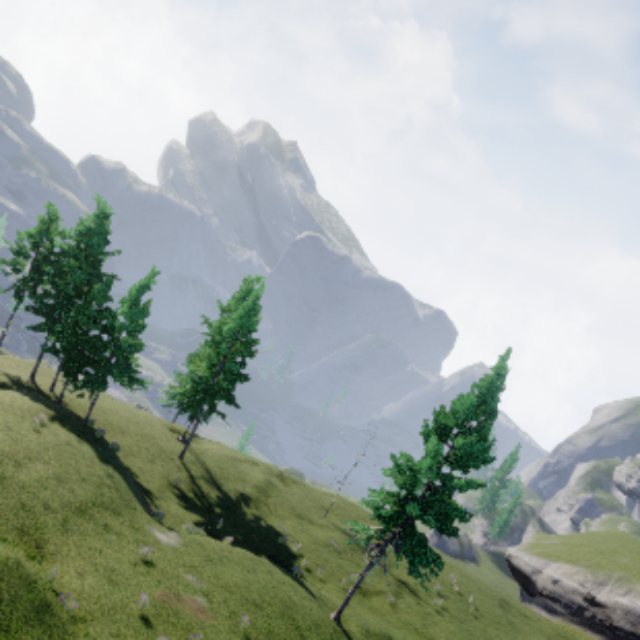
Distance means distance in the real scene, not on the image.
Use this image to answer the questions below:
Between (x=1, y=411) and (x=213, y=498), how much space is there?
15886 millimetres

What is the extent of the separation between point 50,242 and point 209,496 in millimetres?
21108

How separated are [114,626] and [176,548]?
8.12 metres

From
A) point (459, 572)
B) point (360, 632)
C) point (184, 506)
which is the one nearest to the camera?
point (360, 632)

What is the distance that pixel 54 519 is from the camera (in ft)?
84.1

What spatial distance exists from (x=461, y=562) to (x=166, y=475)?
5175 cm

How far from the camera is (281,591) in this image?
31159mm

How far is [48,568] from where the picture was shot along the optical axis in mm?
22119

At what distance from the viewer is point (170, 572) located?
26659 mm

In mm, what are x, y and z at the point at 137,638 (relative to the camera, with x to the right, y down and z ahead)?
(-6365, 11107, 21149)

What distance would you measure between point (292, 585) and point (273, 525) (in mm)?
10567

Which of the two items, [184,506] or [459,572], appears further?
[459,572]

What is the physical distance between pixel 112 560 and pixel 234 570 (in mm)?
7149

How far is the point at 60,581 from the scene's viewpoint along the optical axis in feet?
72.7

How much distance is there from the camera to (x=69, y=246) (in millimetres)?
42941

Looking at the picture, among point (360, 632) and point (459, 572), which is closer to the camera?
point (360, 632)

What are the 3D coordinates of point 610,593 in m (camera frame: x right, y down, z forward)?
(22.01, 21.77, 54.54)

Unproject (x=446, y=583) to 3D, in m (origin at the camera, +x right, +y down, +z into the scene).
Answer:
(8.63, 19.01, 47.73)

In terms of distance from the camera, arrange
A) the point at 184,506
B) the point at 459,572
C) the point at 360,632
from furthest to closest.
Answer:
the point at 459,572 → the point at 184,506 → the point at 360,632

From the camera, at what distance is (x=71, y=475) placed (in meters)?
29.5

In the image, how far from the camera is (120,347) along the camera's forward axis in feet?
129

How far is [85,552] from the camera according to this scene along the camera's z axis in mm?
24657
